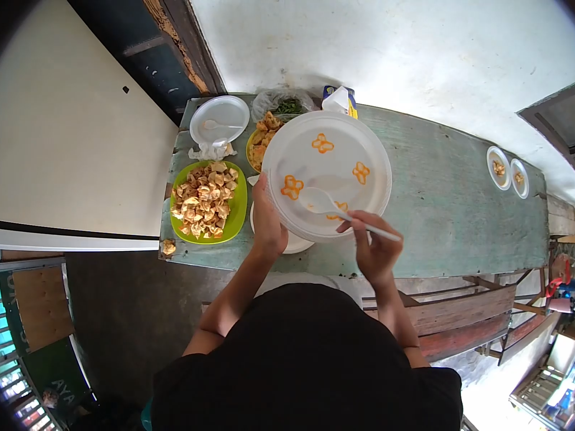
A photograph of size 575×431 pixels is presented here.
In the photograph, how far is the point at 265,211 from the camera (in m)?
0.295

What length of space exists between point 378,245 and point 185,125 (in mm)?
715

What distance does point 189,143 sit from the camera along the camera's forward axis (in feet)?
2.175

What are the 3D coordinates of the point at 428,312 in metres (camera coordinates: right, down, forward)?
(0.673, 0.465, 0.825)

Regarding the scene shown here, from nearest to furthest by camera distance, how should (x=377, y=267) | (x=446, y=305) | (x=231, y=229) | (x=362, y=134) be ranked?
(x=377, y=267)
(x=362, y=134)
(x=231, y=229)
(x=446, y=305)

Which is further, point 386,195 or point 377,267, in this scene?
point 386,195

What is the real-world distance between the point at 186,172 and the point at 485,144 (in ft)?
3.957

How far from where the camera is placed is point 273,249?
312 mm

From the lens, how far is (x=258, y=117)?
0.657 meters

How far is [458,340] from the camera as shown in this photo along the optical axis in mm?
786

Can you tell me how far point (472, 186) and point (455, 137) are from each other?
214 mm

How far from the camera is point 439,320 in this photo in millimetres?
813

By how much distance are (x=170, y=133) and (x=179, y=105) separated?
0.426 ft

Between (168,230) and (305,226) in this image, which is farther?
(168,230)

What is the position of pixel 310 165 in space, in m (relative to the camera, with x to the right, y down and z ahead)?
(0.036, -0.080, 0.345)

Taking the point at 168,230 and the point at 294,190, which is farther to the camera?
the point at 168,230

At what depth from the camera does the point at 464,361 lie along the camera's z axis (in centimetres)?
120.2

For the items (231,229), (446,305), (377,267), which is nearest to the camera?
(377,267)

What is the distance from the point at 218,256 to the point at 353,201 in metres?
0.454

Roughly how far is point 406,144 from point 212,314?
0.765m

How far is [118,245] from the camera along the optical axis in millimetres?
593

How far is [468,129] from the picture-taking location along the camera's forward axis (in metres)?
0.656

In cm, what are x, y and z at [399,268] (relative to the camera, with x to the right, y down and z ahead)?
(34.7, 16.4, 61.3)
